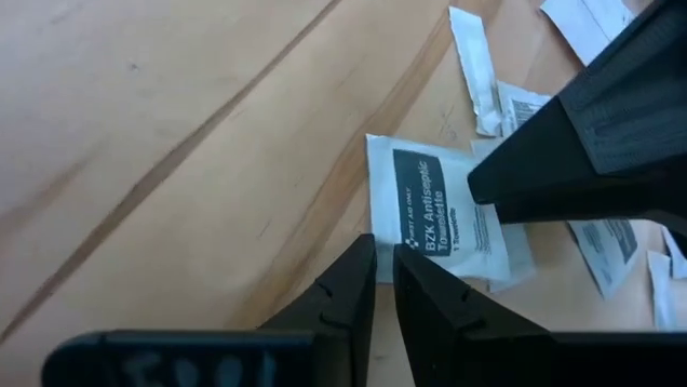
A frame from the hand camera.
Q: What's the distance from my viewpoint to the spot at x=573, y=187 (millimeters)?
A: 96 mm.
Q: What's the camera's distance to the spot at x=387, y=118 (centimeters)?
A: 12.3 cm.
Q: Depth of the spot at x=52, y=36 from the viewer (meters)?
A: 0.082 m.
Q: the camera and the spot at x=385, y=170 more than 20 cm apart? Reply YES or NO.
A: NO.
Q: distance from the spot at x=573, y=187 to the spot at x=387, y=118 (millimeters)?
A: 61 mm.
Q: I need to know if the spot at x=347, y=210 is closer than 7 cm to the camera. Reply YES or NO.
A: NO.
